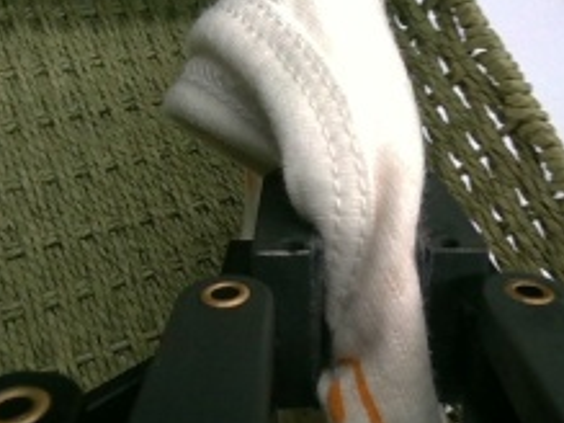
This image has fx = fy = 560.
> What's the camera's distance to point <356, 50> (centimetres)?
9.8 cm.
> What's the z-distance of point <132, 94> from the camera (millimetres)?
251 mm.
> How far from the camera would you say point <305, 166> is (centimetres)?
9.3 cm.
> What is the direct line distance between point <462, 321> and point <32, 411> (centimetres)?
6.1 cm.
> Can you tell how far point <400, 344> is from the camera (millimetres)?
86 mm.
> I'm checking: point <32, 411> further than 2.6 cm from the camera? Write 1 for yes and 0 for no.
1
